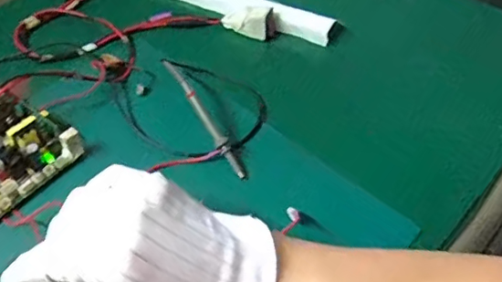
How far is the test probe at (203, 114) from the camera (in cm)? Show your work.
Edge pixels: (171, 63), (245, 180)
True span ≈ 12.3 cm
Span in the image = √((245 - 171)² + (180 - 63)²) = 138 px
Focal length ≈ 540 px
Depth = focal length · true span / span in the image = 540 · 12.3 / 138 = 48.1 cm
